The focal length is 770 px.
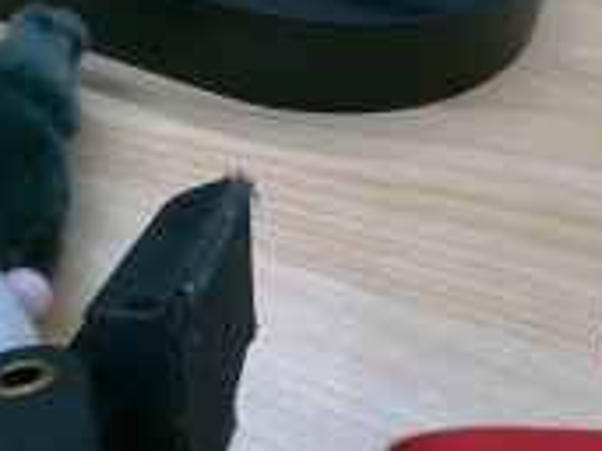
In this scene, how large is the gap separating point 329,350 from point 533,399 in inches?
1.71

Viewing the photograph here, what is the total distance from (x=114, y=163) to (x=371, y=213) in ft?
0.215

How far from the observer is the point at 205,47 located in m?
0.206

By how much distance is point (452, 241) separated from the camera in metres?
0.183

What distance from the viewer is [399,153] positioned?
0.204 meters

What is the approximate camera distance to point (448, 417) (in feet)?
0.497

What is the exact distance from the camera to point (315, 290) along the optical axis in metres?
0.172

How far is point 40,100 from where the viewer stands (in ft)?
0.559

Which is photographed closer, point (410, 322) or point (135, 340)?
point (135, 340)

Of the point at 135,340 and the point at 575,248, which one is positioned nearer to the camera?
the point at 135,340

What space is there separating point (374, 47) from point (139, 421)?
14.4 centimetres

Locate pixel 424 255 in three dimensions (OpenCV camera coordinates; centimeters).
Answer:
(3.0, 0.7, 18.0)

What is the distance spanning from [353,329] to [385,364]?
0.035ft

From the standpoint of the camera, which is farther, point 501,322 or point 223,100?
point 223,100

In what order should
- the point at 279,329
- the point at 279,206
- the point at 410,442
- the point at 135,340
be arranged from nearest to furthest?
the point at 135,340
the point at 410,442
the point at 279,329
the point at 279,206

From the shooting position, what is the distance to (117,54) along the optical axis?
0.727 feet

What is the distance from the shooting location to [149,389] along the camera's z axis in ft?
0.235

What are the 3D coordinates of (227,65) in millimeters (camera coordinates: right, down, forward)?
(-19, -43, 207)

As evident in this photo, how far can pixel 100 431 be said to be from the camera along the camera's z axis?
65 millimetres

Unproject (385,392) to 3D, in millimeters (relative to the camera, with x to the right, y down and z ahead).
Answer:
(18, 34, 155)

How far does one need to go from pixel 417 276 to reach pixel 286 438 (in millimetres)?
50

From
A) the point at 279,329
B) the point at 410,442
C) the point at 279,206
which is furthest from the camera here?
the point at 279,206

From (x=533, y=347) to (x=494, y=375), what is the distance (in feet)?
0.040
